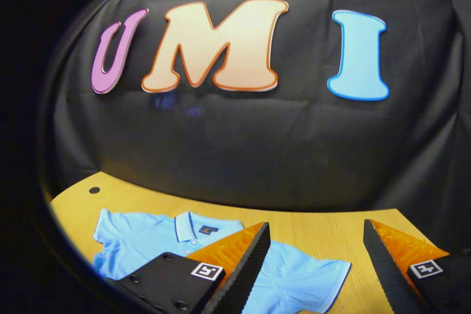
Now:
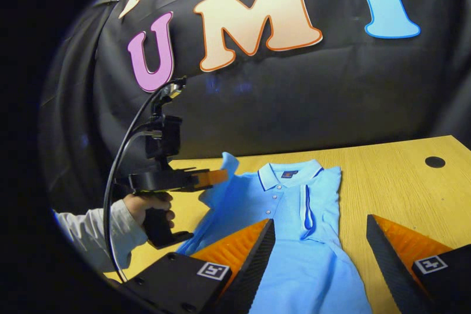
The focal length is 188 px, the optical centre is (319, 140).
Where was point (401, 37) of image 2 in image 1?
[364, 100]
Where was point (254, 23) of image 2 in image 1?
[211, 48]
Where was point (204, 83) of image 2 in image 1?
[144, 102]
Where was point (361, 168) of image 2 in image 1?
[290, 237]
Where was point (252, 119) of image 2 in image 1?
[178, 160]
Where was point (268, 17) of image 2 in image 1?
[227, 44]
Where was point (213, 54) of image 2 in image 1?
[158, 73]
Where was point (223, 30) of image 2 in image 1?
[178, 47]
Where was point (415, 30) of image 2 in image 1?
[383, 92]
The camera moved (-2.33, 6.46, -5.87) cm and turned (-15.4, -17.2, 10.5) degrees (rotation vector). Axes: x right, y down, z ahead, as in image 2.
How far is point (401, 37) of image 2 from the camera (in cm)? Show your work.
Match in image 1: (364, 100)
Lens distortion: too large to triangulate
Depth by eye ≈ 41.0 cm
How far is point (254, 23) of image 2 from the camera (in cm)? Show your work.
Match in image 1: (211, 48)
Lens distortion: too large to triangulate
Depth by eye ≈ 38.2 cm
